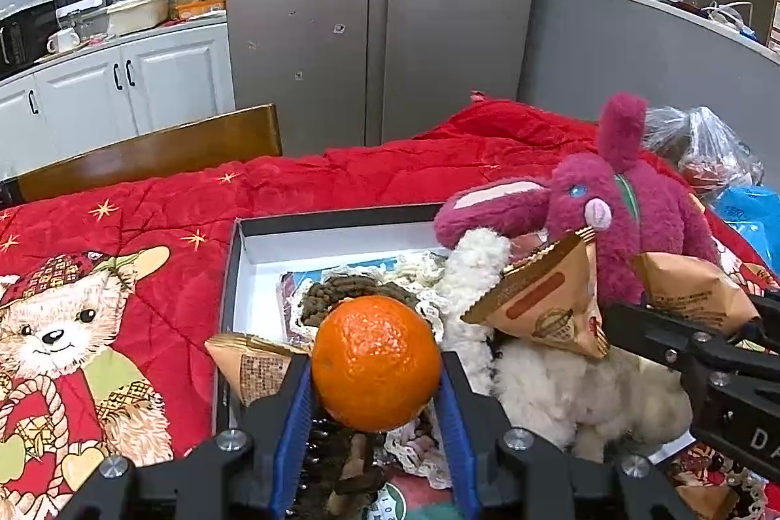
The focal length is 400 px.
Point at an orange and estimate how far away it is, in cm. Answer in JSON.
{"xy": [376, 357], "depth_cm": 10.1}
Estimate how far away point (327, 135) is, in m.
1.190
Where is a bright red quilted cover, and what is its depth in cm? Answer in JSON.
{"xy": [53, 345], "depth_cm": 21.1}
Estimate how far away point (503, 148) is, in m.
0.423
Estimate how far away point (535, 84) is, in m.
1.164
